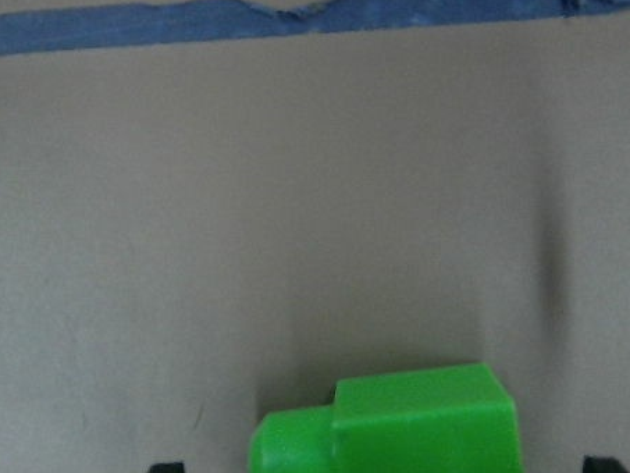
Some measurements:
what is distance of the point at x=317, y=398 to the camera
[centimeters]

Roughly 16.5 centimetres.

From the camera, how far is the point at x=534, y=444? [centimeters]

16.2 centimetres or so.

Depth estimate for the point at x=441, y=297, please. [centimeters]

The depth is 16.1 centimetres.

How long would a straight line from the point at x=441, y=297 to the point at x=138, y=312 be? [centimeters]

Around 7.7 centimetres, point to point.

Distance, the point at x=534, y=444 to the point at x=586, y=121? [centimeters]

Just about 8.1 centimetres.

What's the range from the camera to the point at x=138, y=312? [centimeters]

Close to 16.6 centimetres.

